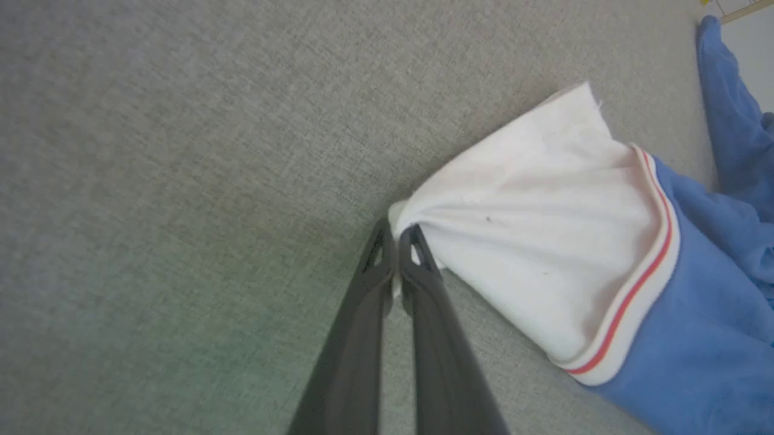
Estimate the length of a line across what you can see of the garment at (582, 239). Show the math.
Real size ≈ 13.3 cm
Edge pixels: (582, 85), (582, 383)
Size in pixels = 383 - 85 = 298 px
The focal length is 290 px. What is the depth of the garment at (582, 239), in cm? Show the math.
Distance from the camera = focal length × real size / size in pixels = 290 × 13.3 / 298 = 12.9 cm
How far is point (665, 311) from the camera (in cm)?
13.1
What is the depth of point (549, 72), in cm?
13.5
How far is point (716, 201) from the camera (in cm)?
15.7
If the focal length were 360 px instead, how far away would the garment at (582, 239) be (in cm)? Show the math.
Distance from the camera = focal length × real size / size in pixels = 360 × 13.3 / 298 = 16.1 cm
